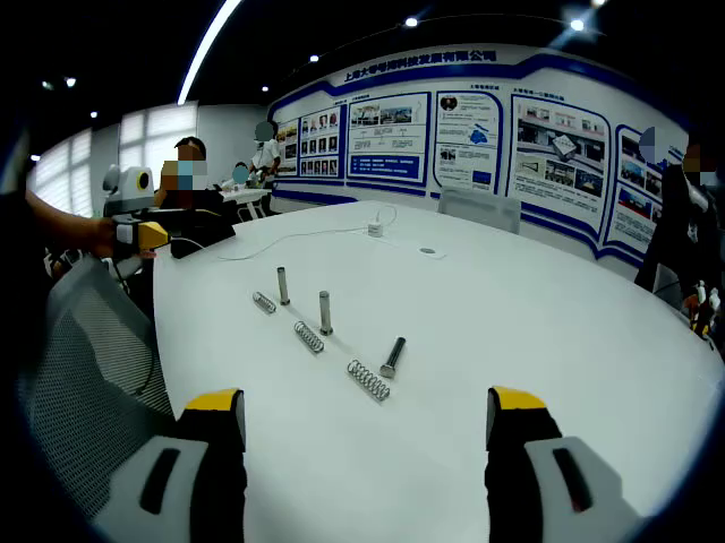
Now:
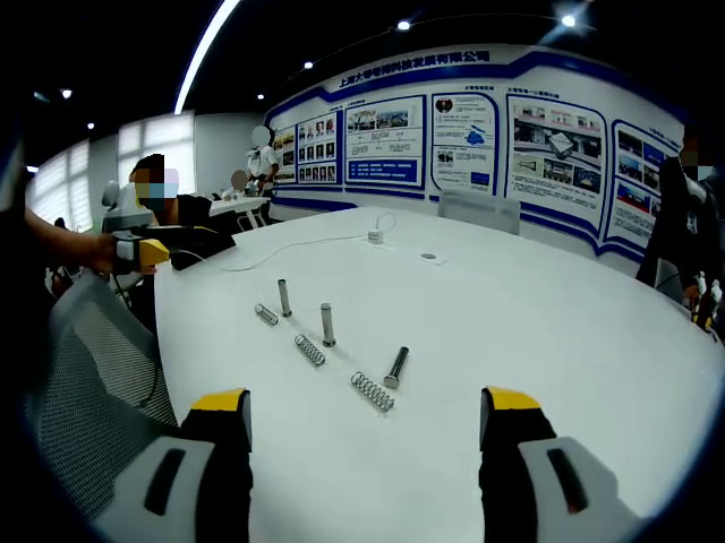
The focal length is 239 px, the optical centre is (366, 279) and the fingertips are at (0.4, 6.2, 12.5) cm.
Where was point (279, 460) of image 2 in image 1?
[274, 453]
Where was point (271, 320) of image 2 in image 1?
[269, 308]
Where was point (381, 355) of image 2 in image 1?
[378, 345]
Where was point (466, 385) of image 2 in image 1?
[463, 376]
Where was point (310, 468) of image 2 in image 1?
[305, 460]
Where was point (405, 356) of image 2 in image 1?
[402, 346]
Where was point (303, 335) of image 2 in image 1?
[302, 322]
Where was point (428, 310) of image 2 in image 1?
[426, 302]
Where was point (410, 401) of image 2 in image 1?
[407, 390]
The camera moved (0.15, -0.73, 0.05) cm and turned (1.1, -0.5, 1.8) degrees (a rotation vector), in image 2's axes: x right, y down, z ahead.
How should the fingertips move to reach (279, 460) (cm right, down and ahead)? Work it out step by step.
In image 1: (274, 453)
Lens distortion: too large to triangulate
Depth by eye ≈ 14.8 cm
Right of the camera ≈ -7.4 cm
Down from the camera ≈ 15.4 cm
Offset = (right, down, depth) - fingertips = (-7.4, 15.4, 14.8) - (0.4, 6.2, 12.5) = (-7.8, 9.2, 2.3) cm
Between the fingers? no
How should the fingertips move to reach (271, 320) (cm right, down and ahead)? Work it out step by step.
In image 1: (269, 308)
Lens distortion: small
With the camera's turn undone = (269, 308) rotated by (-1.1, 0.5, -1.8) degrees = (272, 316)
Disparity in y = 316 - 320 = -4 px, too small to triangulate
Depth by eye ≈ 32.7 cm
Right of the camera ≈ -14.0 cm
Down from the camera ≈ 6.0 cm
Offset = (right, down, depth) - fingertips = (-14.0, 6.0, 32.7) - (0.4, 6.2, 12.5) = (-14.4, -0.2, 20.2) cm
Between the fingers? no
